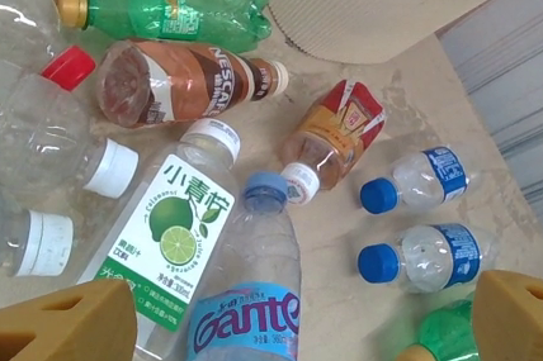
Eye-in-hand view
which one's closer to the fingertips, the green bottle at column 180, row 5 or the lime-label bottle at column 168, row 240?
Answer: The lime-label bottle.
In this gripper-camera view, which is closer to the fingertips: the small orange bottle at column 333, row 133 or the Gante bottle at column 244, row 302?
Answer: The Gante bottle.
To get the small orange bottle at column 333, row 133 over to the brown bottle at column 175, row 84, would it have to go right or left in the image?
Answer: Left.
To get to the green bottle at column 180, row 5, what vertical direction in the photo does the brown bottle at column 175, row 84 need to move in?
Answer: Up.
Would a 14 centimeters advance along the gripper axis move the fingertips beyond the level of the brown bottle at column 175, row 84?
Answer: No.
